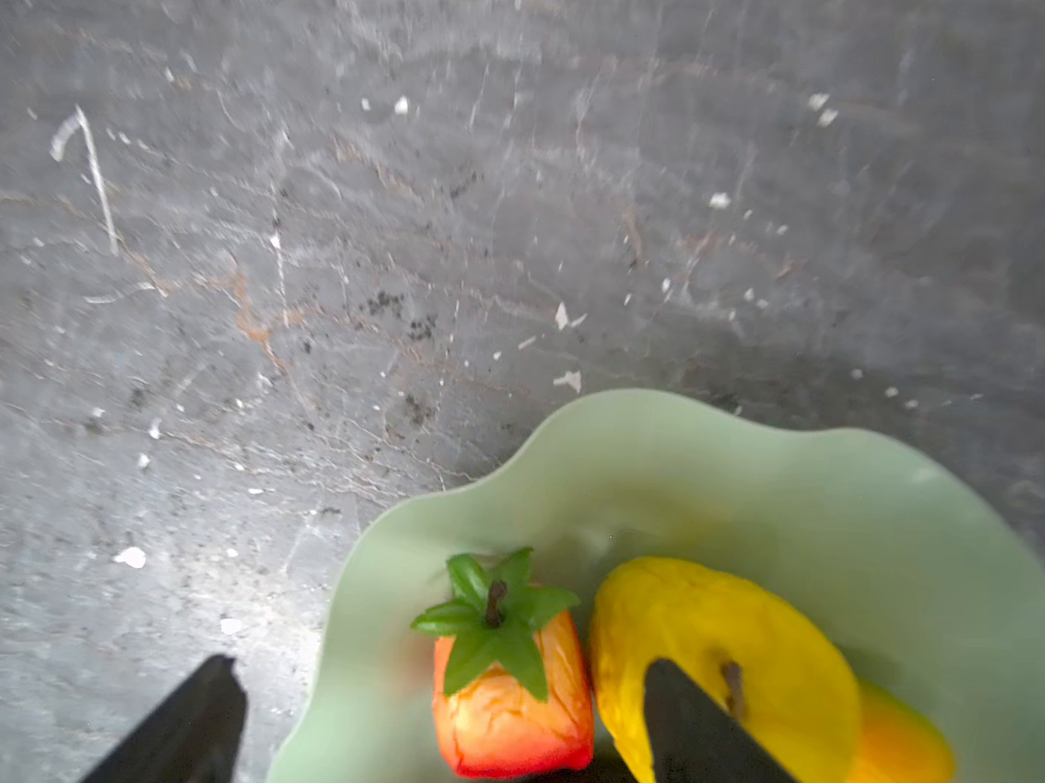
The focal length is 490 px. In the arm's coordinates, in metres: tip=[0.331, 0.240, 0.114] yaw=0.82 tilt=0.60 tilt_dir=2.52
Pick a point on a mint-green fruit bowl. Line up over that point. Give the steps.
Mint-green fruit bowl: at (910, 506)
Where the gripper would land: (475, 607)
Gap right in the picture ≈ 0.114 m
Gap up in the picture ≈ 0.029 m
Picture right, in the arm's axes = (cos(yaw), sin(yaw)) = (cos(0.82), sin(0.82)) = (0.682, 0.731)
Picture up, in the arm's axes = (-sin(yaw), cos(yaw)) = (-0.731, 0.682)
Move = gap right × picture right + gap up × picture up = 0.114 × (0.682, 0.731) + 0.029 × (-0.731, 0.682) = (0.057, 0.103) m
New position = tip + move = (0.331, 0.240) + (0.057, 0.103) = (0.388, 0.343) m
Distance to move = √(0.057² + 0.103²) = 0.118 m
Lined up before the move (within 0.02 m)? 0.118 ≥ 0.02, so no
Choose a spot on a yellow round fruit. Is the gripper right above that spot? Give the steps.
Yellow round fruit: at (719, 627)
Where the gripper would land: (475, 607)
Gap right in the picture ≈ 0.064 m
Gap up in the picture ≈ 0.001 m
Picture right, in the arm's axes = (cos(yaw), sin(yaw)) = (cos(0.82), sin(0.82)) = (0.682, 0.731)
Picture up, in the arm's axes = (-sin(yaw), cos(yaw)) = (-0.731, 0.682)
Move = gap right × picture right + gap up × picture up = 0.064 × (0.682, 0.731) + 0.001 × (-0.731, 0.682) = (0.043, 0.047) m
New position = tip + move = (0.331, 0.240) + (0.043, 0.047) = (0.374, 0.287) m
Distance to move = √(0.043² + 0.047²) = 0.064 m
Lined up (within 0.02 m)? 0.064 ≥ 0.02, so no
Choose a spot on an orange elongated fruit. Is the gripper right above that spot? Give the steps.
Orange elongated fruit: at (895, 766)
Where the gripper would land: (475, 607)
Gap right in the picture ≈ 0.109 m
Gap up in the picture ≈ -0.033 m
Picture right, in the arm's axes = (cos(yaw), sin(yaw)) = (cos(0.82), sin(0.82)) = (0.682, 0.731)
Picture up, in the arm's axes = (-sin(yaw), cos(yaw)) = (-0.731, 0.682)
Move = gap right × picture right + gap up × picture up = 0.109 × (0.682, 0.731) + (-0.033) × (-0.731, 0.682) = (0.098, 0.057) m
New position = tip + move = (0.331, 0.240) + (0.098, 0.057) = (0.429, 0.297) m
Distance to move = √(0.098² + 0.057²) = 0.113 m
Lined up (within 0.02 m)? 0.113 ≥ 0.02, so no
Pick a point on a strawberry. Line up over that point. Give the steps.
Strawberry: at (503, 704)
Where the gripper would land: (475, 607)
Gap right in the picture ≈ 0.008 m
Gap up in the picture ≈ -0.021 m
Picture right, in the arm's axes = (cos(yaw), sin(yaw)) = (cos(0.82), sin(0.82)) = (0.682, 0.731)
Picture up, in the arm's axes = (-sin(yaw), cos(yaw)) = (-0.731, 0.682)
Move = gap right × picture right + gap up × picture up = 0.008 × (0.682, 0.731) + (-0.021) × (-0.731, 0.682) = (0.021, -0.008) m
New position = tip + move = (0.331, 0.240) + (0.021, -0.008) = (0.352, 0.232) m
Distance to move = √(0.021² + (-0.008)²) = 0.022 m
Lined up before the move (within 0.02 m)? 0.022 ≥ 0.02, so no
